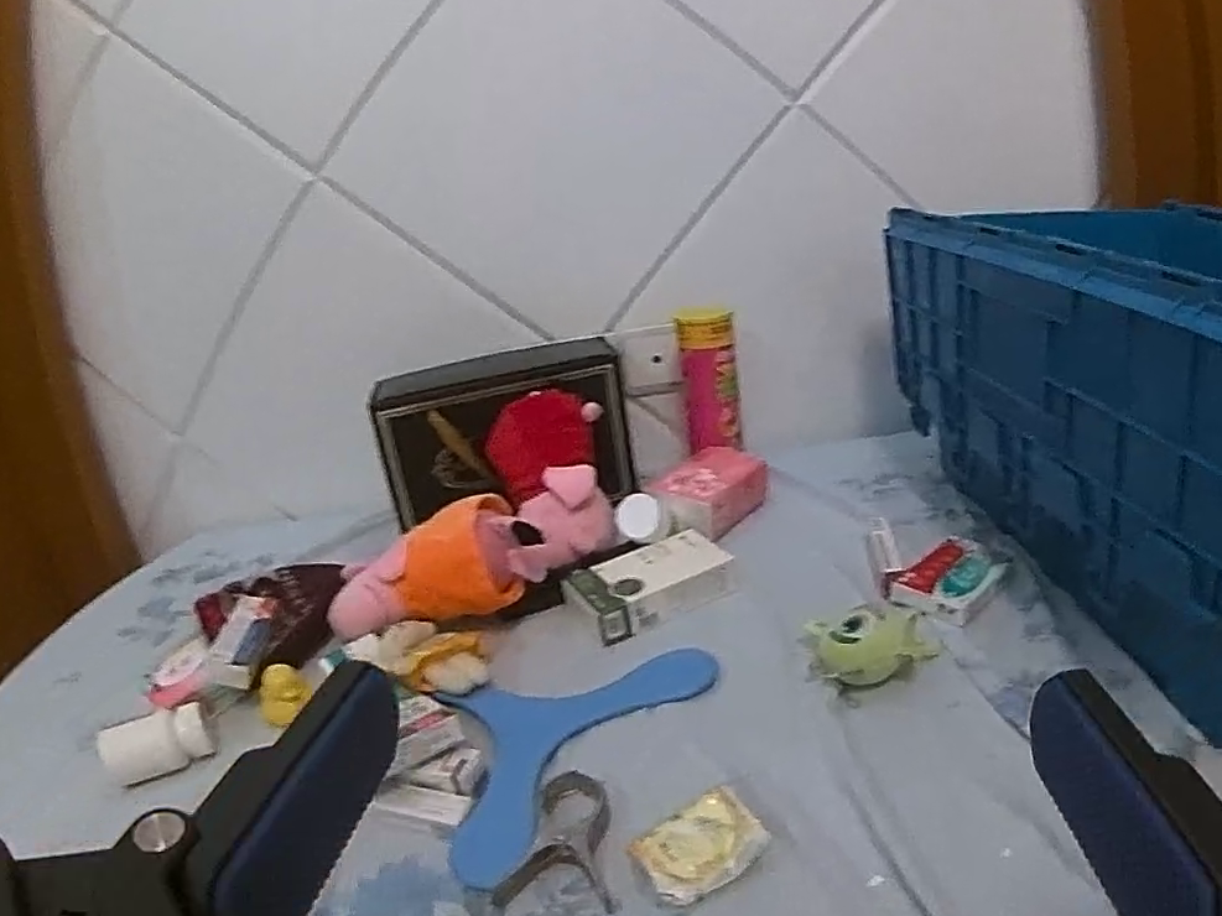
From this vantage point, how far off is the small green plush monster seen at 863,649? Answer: It's about 52.4 centimeters away.
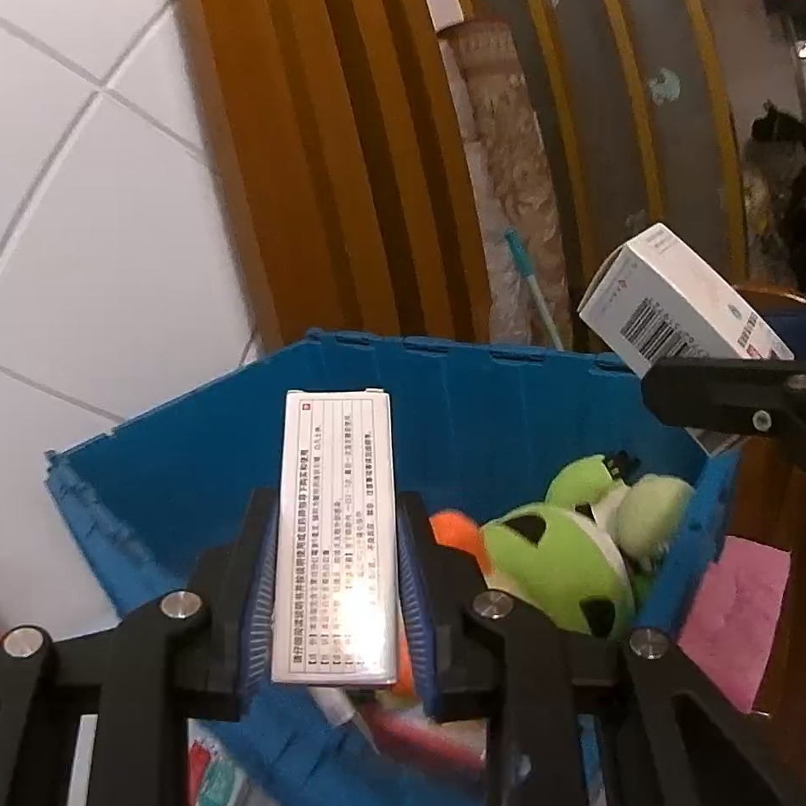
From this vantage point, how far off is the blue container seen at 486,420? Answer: It's about 53.9 centimeters away.
